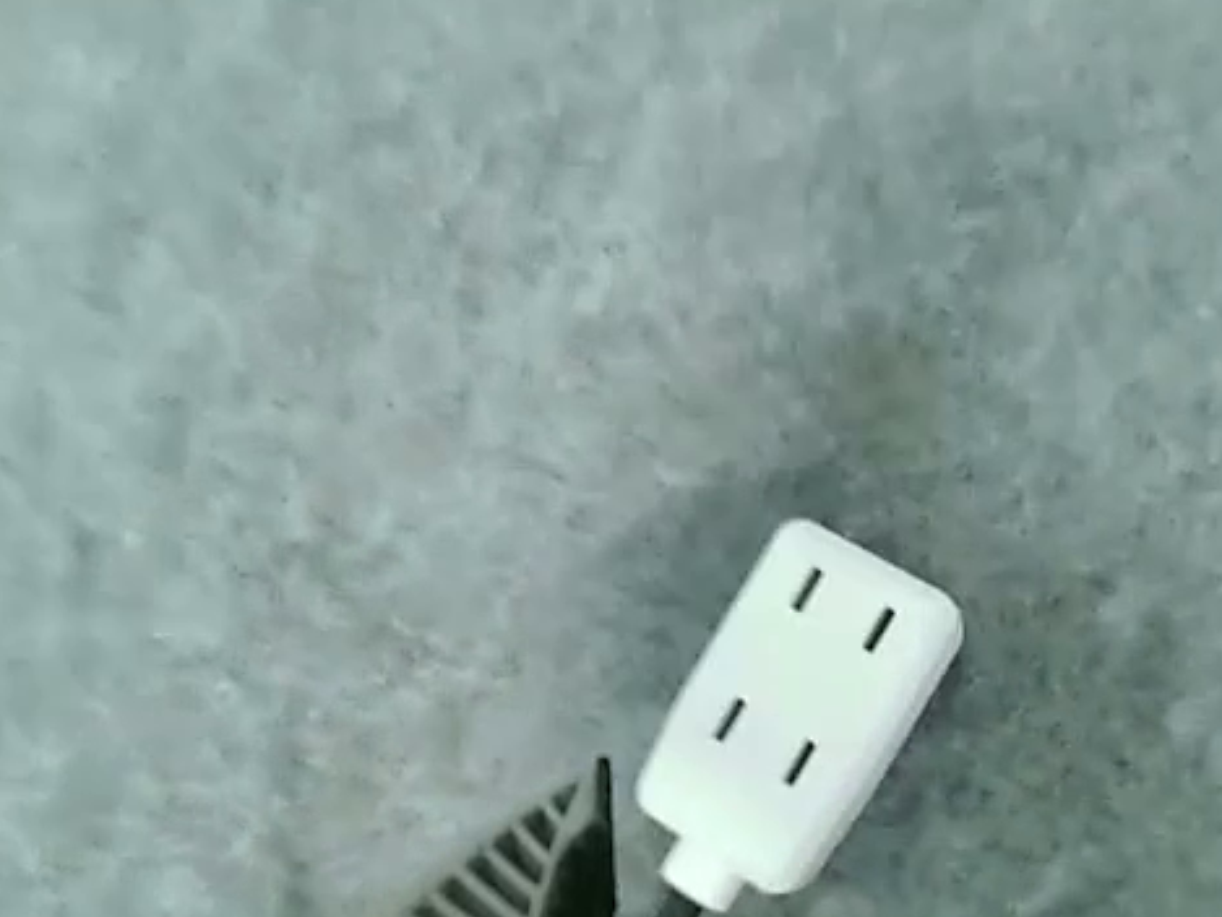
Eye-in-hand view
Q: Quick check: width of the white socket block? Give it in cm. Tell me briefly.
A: 3.1 cm or so.
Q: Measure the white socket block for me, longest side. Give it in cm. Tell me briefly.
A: 5.0 cm or so.
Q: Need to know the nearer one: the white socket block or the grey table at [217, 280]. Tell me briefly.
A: The white socket block is closer.
